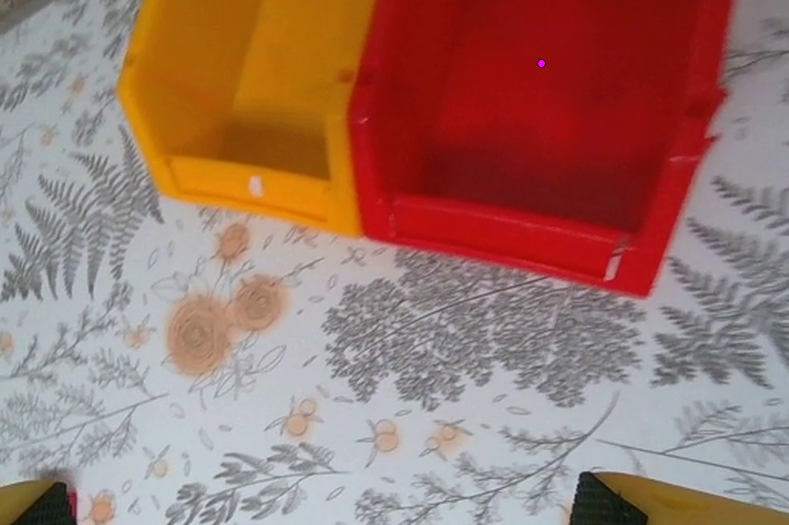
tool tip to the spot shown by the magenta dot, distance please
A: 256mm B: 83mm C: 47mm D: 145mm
A
